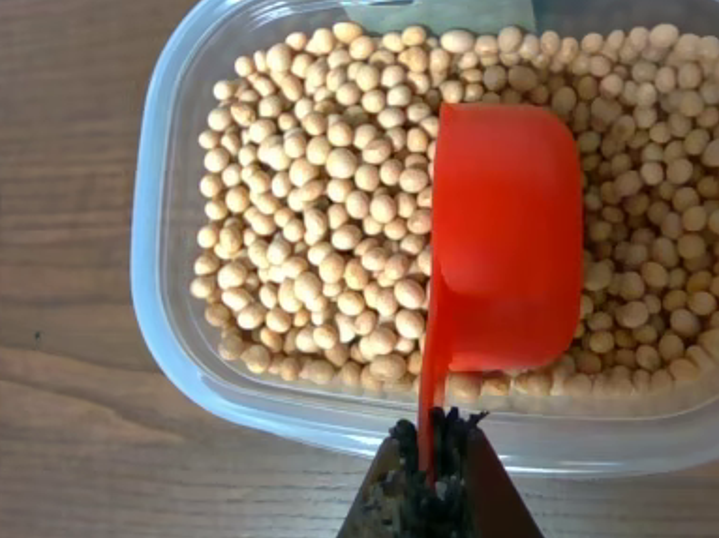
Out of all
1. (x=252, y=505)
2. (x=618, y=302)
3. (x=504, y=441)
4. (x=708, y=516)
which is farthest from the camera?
(x=252, y=505)

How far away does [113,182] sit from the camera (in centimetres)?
25.6

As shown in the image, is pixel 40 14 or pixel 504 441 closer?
pixel 504 441

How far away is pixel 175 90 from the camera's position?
0.531ft

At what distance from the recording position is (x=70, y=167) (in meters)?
0.27

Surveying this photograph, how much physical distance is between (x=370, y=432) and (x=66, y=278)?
17.8 centimetres

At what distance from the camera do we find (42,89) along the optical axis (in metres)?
0.27

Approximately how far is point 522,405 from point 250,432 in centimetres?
12.0

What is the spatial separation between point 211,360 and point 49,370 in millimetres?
138

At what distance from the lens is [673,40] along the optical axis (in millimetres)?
139

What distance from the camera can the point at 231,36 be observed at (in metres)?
0.16

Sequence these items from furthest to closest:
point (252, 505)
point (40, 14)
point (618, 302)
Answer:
point (40, 14) > point (252, 505) > point (618, 302)

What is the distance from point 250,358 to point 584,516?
0.377 ft

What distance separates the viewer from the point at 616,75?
14.5 cm

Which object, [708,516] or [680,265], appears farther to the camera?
[708,516]

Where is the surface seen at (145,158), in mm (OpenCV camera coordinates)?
(-54, -28, 162)

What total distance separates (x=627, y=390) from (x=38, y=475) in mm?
232

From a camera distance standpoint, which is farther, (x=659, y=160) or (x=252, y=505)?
(x=252, y=505)

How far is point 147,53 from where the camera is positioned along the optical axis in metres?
0.26

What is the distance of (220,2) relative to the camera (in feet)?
0.51

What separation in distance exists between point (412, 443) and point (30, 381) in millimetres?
224

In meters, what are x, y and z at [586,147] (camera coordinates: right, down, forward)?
(0.057, -0.030, 0.147)

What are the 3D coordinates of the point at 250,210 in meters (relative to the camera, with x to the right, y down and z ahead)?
(-0.028, -0.015, 0.165)
